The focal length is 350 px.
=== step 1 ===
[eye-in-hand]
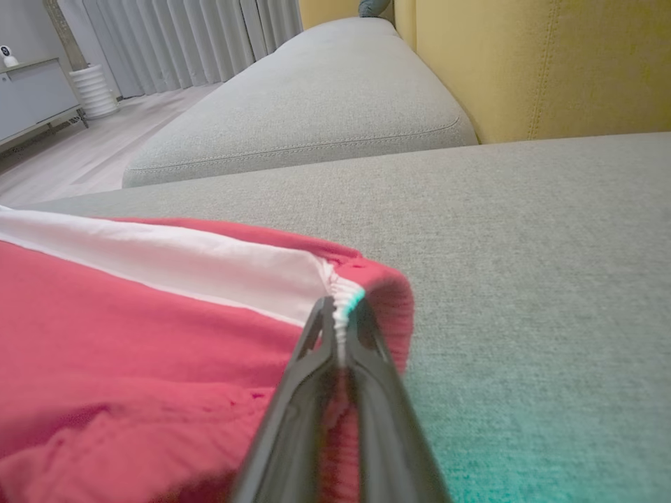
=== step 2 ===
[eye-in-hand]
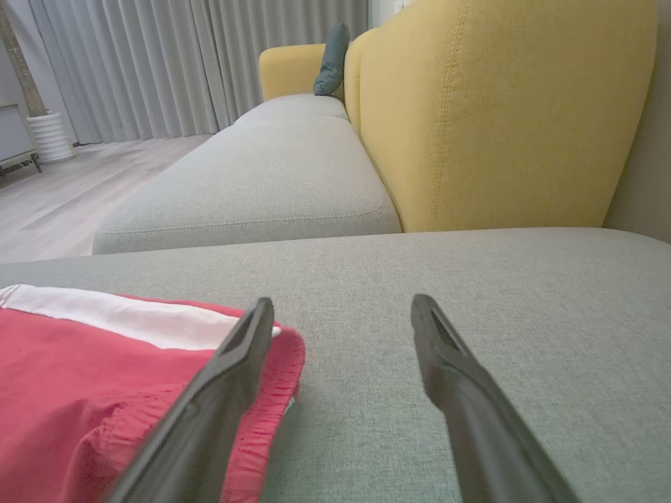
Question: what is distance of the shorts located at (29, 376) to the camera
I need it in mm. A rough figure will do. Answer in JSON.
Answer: {"value_mm": 209}

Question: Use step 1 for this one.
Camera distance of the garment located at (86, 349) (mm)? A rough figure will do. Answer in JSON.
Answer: {"value_mm": 138}

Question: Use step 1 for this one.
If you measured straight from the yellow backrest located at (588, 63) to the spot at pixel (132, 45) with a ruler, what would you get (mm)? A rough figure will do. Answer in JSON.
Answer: {"value_mm": 4130}

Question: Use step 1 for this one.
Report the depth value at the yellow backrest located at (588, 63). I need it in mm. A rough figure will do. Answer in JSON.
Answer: {"value_mm": 355}

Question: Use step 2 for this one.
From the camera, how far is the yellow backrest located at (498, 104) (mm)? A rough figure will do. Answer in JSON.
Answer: {"value_mm": 455}

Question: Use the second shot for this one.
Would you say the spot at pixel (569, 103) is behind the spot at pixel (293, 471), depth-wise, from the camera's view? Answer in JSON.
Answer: {"value": true}

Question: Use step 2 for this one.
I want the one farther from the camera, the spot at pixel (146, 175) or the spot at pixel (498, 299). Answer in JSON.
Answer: {"value": "spot at pixel (146, 175)"}

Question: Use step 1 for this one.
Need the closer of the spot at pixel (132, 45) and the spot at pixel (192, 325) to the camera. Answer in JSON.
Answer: {"value": "spot at pixel (192, 325)"}

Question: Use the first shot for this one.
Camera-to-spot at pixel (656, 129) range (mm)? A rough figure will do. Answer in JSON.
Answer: {"value_mm": 371}

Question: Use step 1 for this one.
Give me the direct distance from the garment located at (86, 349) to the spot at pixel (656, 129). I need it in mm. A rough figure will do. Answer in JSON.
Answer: {"value_mm": 540}

